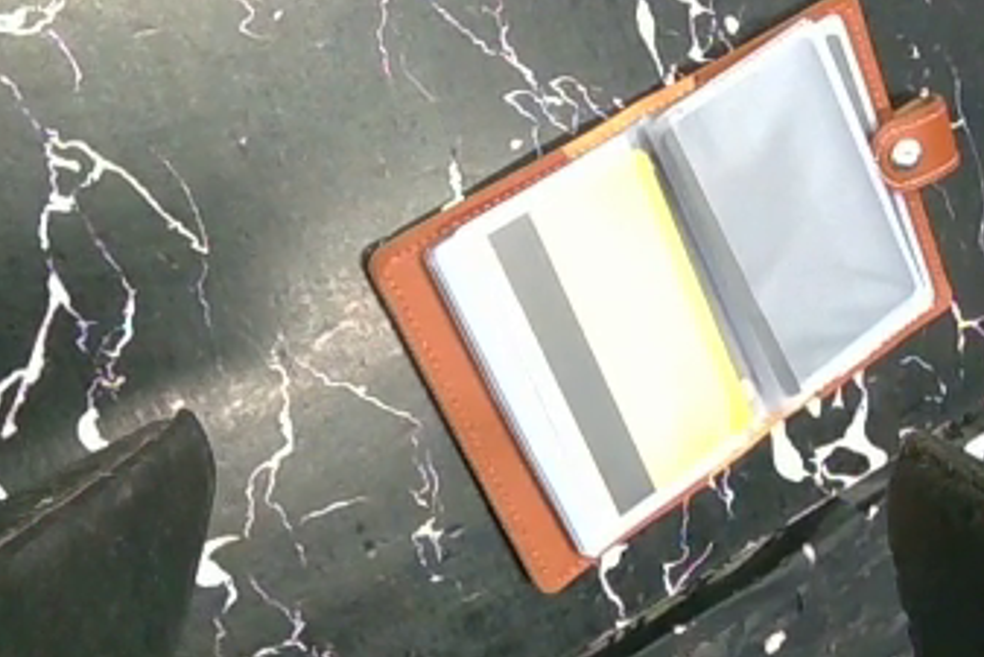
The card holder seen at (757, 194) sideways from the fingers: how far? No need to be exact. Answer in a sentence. It's 2 in to the right.
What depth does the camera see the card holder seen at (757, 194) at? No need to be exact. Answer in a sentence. Its depth is about 12 in.
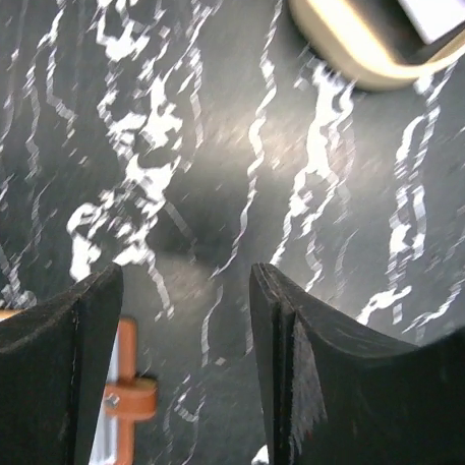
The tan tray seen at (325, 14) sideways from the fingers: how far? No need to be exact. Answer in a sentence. It's 3 in to the right.
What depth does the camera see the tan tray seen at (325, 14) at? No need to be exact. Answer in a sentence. Its depth is about 8 in.
